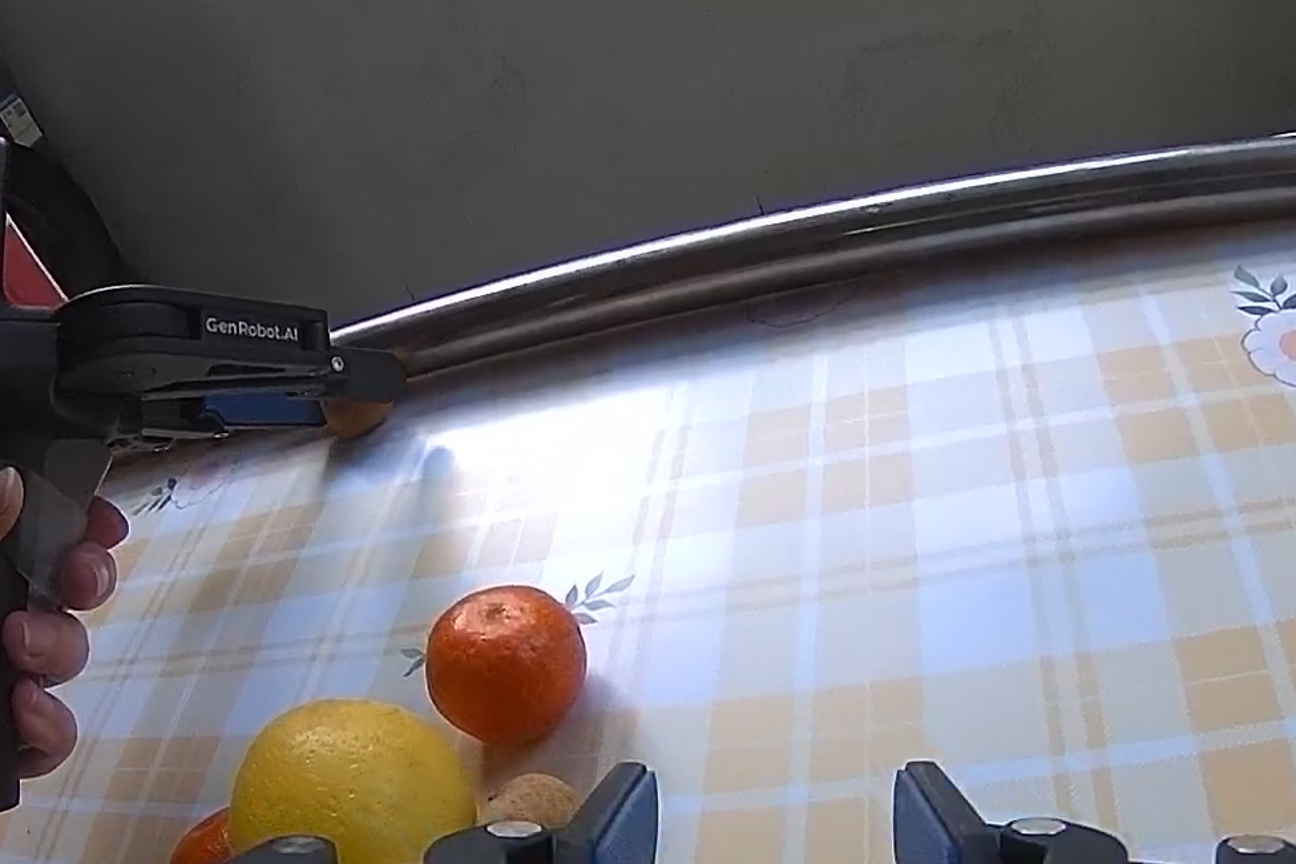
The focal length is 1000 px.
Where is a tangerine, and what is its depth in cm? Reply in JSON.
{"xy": [505, 649], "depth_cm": 21.7}
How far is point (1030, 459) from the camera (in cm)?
24.9
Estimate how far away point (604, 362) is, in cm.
33.9
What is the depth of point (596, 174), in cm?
133.4
